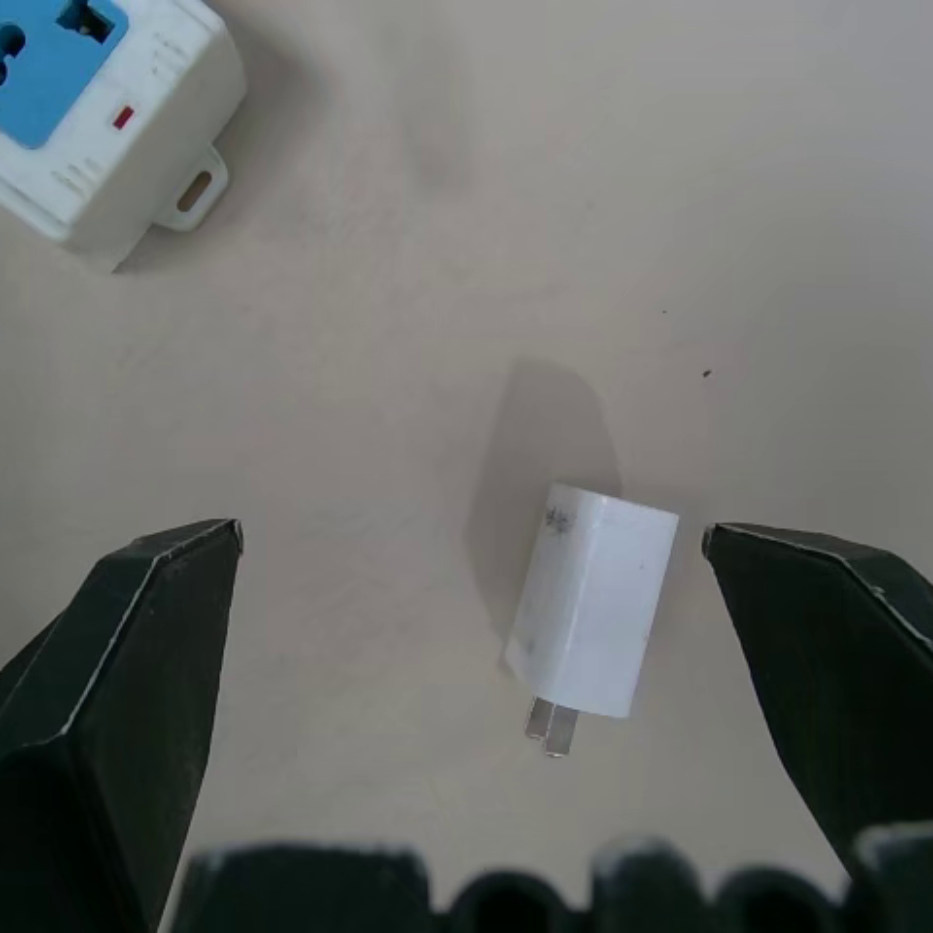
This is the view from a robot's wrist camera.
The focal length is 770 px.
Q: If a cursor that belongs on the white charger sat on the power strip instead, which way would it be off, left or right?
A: left
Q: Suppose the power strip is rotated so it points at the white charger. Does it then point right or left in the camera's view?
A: right
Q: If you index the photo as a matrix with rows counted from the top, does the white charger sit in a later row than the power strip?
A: yes
